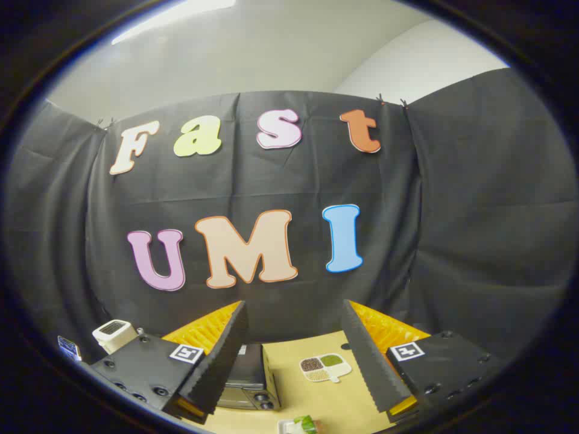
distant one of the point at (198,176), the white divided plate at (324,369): The point at (198,176)
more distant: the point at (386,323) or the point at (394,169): The point at (394,169)
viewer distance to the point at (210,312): 695 mm
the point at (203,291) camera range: 699 mm
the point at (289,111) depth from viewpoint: 816 mm
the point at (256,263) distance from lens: 729 mm
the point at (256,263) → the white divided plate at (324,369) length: 528 mm
